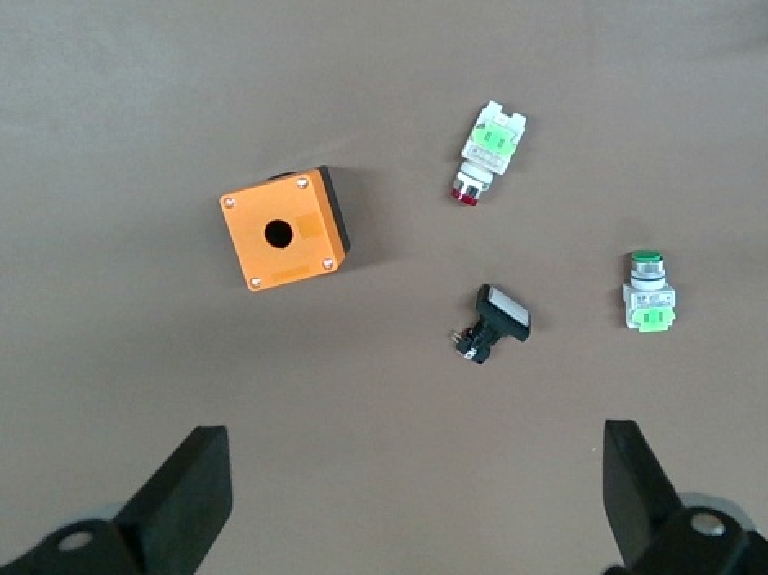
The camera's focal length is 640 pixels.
Before approaching the button near 487,144, how far must I move horizontally and vertically to be lined up? Round it.
1 in to the right, then 3 in up
From the tips of the fingers, how far forward along the approach axis is the button near 487,144? Round it.
14 in
